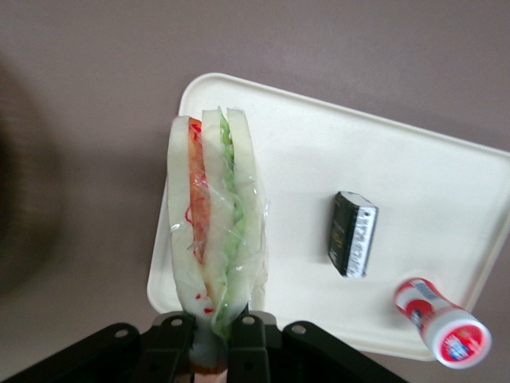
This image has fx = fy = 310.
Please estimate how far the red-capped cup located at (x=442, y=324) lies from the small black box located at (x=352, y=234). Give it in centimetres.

I'd say 13.8 cm.

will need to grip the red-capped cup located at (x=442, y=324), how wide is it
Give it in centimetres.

5.3 cm or so.

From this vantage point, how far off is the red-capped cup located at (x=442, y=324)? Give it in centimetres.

Roughly 31.8 cm.

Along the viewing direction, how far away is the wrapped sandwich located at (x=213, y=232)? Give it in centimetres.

Maybe 14.0 cm.

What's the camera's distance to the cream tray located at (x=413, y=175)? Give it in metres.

Somewhere near 0.343 m.

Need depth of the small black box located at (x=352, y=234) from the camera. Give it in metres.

0.302 m.

